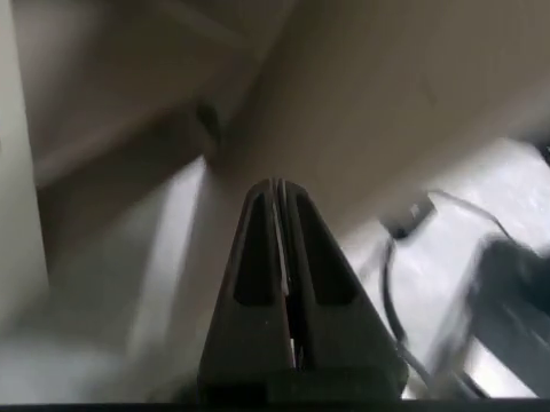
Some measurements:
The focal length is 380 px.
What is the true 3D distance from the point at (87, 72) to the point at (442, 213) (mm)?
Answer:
About 1192 millimetres
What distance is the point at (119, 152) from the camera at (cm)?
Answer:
About 68.9 centimetres
